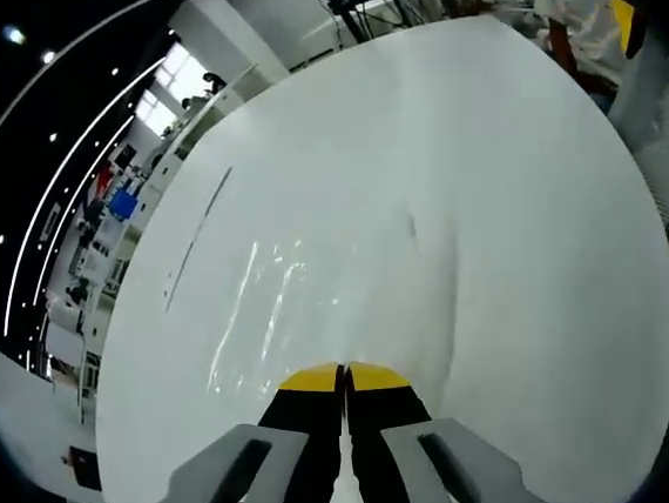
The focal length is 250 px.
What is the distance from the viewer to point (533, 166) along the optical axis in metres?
0.14

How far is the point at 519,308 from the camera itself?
0.365 ft

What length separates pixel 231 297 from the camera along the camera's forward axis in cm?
24.8

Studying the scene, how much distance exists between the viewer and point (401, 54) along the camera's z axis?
0.34 metres

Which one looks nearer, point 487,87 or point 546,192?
point 546,192

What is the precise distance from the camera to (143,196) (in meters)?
1.69

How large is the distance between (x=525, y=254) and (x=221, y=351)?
0.892 feet

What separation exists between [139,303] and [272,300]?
1.544 feet

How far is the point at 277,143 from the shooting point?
0.38 meters

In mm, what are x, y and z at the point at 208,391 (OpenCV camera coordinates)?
(-131, 145, 204)

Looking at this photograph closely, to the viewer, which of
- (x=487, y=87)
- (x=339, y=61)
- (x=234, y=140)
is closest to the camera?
(x=487, y=87)

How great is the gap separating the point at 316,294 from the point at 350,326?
4.1cm

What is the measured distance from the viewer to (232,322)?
23.0 centimetres

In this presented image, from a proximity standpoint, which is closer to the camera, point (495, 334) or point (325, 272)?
point (495, 334)

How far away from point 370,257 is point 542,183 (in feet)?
0.48

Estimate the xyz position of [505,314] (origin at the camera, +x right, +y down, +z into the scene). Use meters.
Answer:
(0.097, 0.036, 0.115)

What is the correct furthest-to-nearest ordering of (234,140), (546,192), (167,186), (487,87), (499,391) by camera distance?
1. (167,186)
2. (234,140)
3. (487,87)
4. (546,192)
5. (499,391)

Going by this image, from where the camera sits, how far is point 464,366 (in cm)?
11.5

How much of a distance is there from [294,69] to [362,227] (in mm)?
5275

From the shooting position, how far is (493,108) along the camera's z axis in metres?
0.18

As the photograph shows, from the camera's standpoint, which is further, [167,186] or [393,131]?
[167,186]

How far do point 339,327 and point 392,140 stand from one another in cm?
18.6

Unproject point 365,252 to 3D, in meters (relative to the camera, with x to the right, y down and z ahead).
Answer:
(0.023, 0.000, 0.187)
